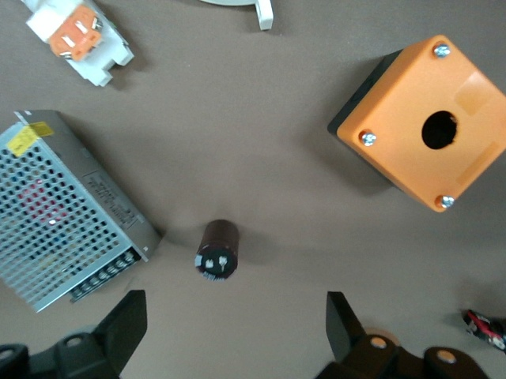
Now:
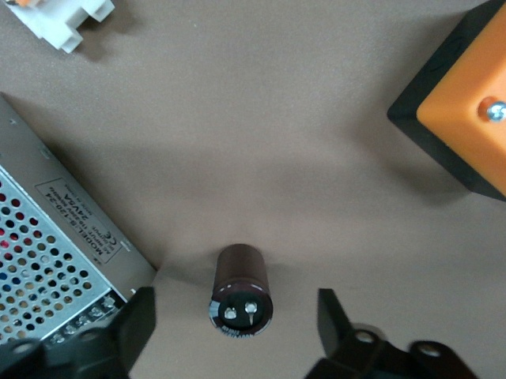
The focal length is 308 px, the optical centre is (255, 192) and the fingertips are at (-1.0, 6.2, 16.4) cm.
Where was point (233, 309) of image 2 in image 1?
[211, 260]
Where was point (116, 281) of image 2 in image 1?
[134, 241]
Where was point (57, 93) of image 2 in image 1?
[94, 111]
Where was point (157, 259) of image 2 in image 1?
[162, 228]
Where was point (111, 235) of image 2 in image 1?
[130, 211]
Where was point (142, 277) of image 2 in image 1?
[152, 240]
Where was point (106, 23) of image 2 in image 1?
[128, 65]
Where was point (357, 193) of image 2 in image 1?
[307, 184]
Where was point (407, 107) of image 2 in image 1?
[334, 126]
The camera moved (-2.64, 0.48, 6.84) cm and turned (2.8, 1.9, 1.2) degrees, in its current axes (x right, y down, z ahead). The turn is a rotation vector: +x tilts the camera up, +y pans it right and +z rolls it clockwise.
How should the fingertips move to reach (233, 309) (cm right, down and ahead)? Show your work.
In image 1: (211, 260)
Lens distortion: small
Without the rotation = (211, 260) rotated by (-2.8, -1.9, -1.2) degrees = (202, 277)
Parallax in y = 277 - 309 = -32 px
Pixels from centre = 277 - 192 = 85 px
Depth = (focal length * move down - pixels from centre * move ahead) / parallax = (308 * 0.48 - 85 * 6.84) / (-32) = (147.84 - 581.4) / (-32) = -433.56 / (-32) = 13.5 cm
Right of the camera = (x - centre x) * depth / focal length = (233 - 255) * 13.5 / 308 = -1.0 cm
Down from the camera = (y - centre y) * depth / focal length = (309 - 192) * 13.5 / 308 = 5.1 cm
From the fingertips = (right, down, depth) - fingertips = (-1.0, 5.1, 13.5) - (-1.0, 6.2, 16.4) = (0.0, -1.1, -2.9) cm
Between the fingers? maybe
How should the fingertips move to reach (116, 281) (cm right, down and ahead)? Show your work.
In image 1: (134, 241)
Lens distortion: small
Without the rotation = (134, 241) rotated by (-2.8, -1.9, -1.2) degrees = (122, 260)
Parallax in y = 260 - 281 = -21 px
Pixels from centre = 260 - 192 = 68 px
Depth = (focal length * move down - pixels from centre * move ahead) / parallax = (308 * 0.48 - 68 * 6.84) / (-21) = (147.84 - 465.12) / (-21) = -317.28 / (-21) = 15.1 cm
Right of the camera = (x - centre x) * depth / focal length = (116 - 255) * 15.1 / 308 = -6.8 cm
Down from the camera = (y - centre y) * depth / focal length = (281 - 192) * 15.1 / 308 = 4.4 cm
From the fingertips = (right, down, depth) - fingertips = (-6.8, 4.4, 15.1) - (-1.0, 6.2, 16.4) = (-5.8, -1.8, -1.3) cm
Between the fingers? no
